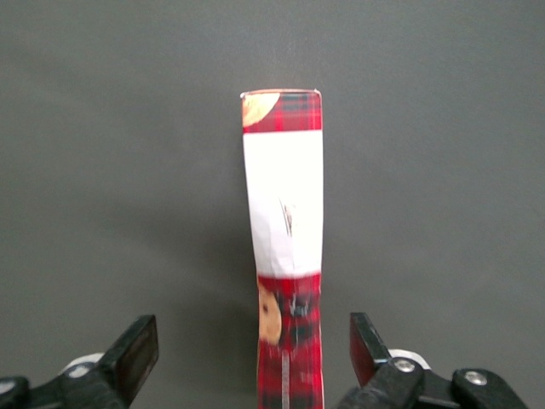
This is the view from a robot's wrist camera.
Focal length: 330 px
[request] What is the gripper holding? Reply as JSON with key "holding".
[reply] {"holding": null}
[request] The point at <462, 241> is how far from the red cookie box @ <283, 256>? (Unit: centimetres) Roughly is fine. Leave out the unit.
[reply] 17
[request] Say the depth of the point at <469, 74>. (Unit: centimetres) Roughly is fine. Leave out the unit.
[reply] 24
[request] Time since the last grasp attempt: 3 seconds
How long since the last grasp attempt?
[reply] It has been 3 seconds since the last grasp attempt.
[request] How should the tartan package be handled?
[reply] Grip gently, avoid crushing it.
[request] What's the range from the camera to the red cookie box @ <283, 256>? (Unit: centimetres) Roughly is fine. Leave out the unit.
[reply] 18
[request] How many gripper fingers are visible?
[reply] There are two gripper fingers visible.
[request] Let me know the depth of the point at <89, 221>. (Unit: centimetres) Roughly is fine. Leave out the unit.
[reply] 26
